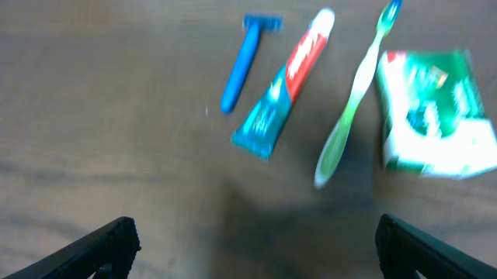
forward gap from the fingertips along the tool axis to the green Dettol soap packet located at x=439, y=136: 0.066 meters
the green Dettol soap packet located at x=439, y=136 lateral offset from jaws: right by 0.115 meters
